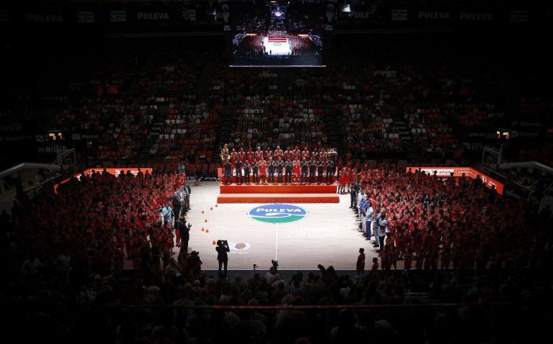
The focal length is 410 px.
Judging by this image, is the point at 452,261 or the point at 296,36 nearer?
the point at 452,261

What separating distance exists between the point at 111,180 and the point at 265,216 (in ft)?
23.7

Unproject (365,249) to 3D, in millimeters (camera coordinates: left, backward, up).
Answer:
(-3158, -14359, -2740)

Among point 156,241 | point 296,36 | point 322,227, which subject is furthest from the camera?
point 296,36

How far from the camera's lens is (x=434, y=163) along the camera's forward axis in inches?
932

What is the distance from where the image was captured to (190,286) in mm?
8078

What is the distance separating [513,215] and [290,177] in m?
9.82

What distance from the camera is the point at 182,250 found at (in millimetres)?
12250

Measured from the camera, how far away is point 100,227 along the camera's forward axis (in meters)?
13.1

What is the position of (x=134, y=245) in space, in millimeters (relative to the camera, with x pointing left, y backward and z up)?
(4170, -11953, -2154)

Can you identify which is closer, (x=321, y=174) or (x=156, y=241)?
(x=156, y=241)

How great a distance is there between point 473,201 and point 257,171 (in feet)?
32.0

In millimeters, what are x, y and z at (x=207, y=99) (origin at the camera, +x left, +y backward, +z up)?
(5014, -29719, 5302)

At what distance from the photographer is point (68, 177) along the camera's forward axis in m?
20.5

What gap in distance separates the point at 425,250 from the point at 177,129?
1937 cm

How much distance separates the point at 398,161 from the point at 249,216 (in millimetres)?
11153

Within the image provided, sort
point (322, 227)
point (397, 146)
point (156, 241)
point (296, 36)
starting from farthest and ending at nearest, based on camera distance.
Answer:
point (397, 146)
point (296, 36)
point (322, 227)
point (156, 241)

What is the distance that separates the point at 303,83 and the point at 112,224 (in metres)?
21.0

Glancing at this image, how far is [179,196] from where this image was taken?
16672 millimetres

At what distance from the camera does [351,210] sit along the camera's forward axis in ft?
60.8

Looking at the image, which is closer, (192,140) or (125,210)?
(125,210)

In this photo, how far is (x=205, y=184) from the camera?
23109mm

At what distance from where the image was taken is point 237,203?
19.6m
